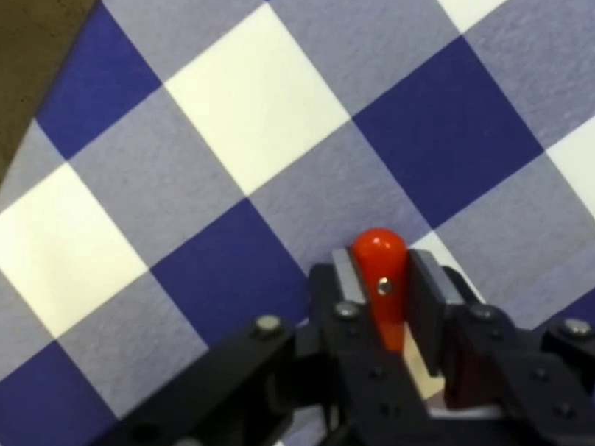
Between the surface at (540,430) and the surface at (49,296), the object deeper in the scene is the surface at (49,296).
The spoon at (380,257) appears at a camera distance of 162 millimetres.
The depth of the surface at (123,4) is 164 millimetres.
The camera is separated from the surface at (447,73) by 163 millimetres.
The surface at (404,20) sits 161 millimetres from the camera.
